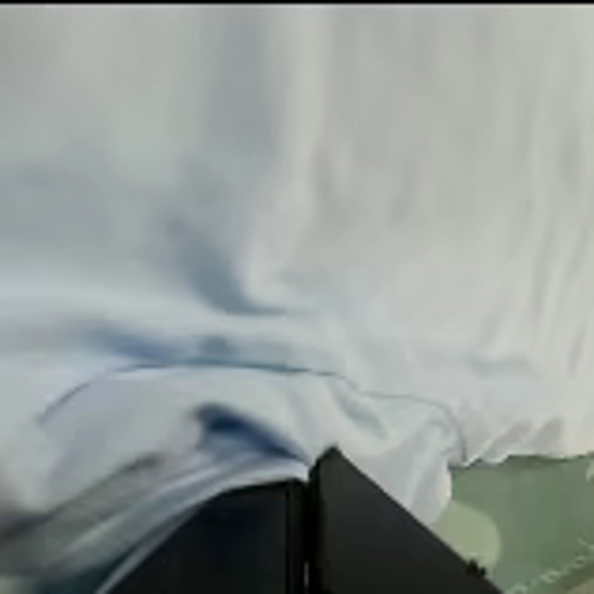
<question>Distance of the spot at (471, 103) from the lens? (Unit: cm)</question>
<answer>23.8 cm.</answer>
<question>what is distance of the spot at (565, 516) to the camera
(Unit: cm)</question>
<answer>41.3 cm.</answer>
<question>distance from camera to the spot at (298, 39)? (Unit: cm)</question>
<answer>18.5 cm.</answer>
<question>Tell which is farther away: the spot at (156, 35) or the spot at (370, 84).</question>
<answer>The spot at (370, 84).</answer>
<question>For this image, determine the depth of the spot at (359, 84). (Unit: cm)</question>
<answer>20.6 cm.</answer>
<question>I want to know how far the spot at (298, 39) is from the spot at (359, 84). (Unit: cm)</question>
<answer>2.5 cm.</answer>
